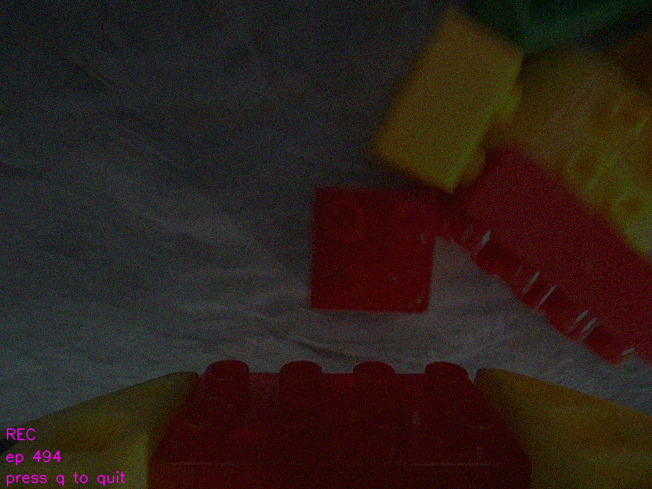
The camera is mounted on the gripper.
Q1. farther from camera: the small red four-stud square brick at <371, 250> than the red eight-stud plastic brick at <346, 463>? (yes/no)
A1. Yes.

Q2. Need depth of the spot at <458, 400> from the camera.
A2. 7.0cm.

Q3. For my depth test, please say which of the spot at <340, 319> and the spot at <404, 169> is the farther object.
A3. The spot at <340, 319>.

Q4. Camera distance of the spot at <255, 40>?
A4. 11.1cm.

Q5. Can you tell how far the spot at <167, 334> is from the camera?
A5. 12.2cm.

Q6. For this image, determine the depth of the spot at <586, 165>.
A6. 9.6cm.

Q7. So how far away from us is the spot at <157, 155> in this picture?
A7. 11.4cm.

